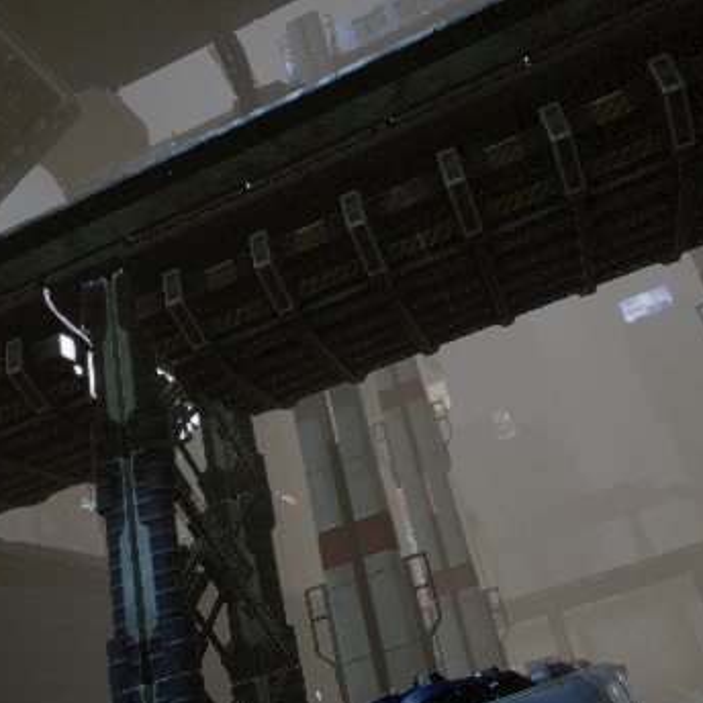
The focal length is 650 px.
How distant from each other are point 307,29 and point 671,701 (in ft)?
233

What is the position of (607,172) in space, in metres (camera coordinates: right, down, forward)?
(3.23, -2.18, 8.26)

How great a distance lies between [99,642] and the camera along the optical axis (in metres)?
24.2

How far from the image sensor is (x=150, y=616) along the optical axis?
7.96m

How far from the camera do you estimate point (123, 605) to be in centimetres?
818

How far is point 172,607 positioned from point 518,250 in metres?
6.42

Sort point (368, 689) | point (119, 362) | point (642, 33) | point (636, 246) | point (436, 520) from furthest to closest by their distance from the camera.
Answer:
point (436, 520) → point (368, 689) → point (119, 362) → point (636, 246) → point (642, 33)

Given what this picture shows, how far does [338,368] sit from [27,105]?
20.8 meters

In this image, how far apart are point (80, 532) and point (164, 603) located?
5691 centimetres

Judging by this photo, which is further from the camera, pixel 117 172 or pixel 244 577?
pixel 117 172

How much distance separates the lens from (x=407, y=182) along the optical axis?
876 centimetres

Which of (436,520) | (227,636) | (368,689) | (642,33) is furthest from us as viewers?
(227,636)

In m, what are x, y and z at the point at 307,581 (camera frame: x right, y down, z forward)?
(-4.29, 23.15, 63.52)

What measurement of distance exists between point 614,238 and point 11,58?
75.9ft

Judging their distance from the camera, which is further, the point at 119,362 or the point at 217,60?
the point at 217,60

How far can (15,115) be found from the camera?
1018 inches

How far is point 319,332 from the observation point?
9.68 m

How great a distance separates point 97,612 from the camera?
24715 mm

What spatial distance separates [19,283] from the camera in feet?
34.8

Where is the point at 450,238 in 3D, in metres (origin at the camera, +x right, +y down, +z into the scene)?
(1.34, -1.41, 8.76)

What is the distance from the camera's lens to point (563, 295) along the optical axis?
9947 mm

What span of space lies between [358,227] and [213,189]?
7.64ft

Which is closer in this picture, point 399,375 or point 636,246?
point 636,246
